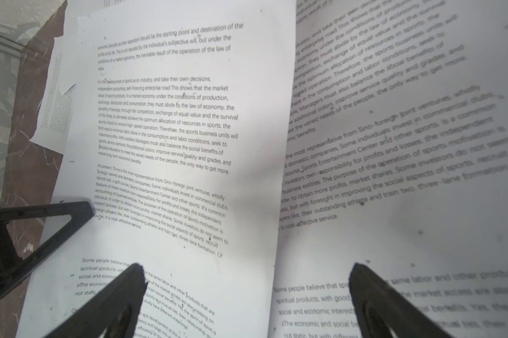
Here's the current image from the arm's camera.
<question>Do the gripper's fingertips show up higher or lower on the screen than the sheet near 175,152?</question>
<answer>In the frame, the gripper's fingertips appear lower than the sheet near 175,152.</answer>
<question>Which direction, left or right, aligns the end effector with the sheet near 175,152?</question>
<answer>I'm going with left.</answer>
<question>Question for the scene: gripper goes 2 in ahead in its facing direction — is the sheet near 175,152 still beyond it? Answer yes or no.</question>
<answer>Yes</answer>
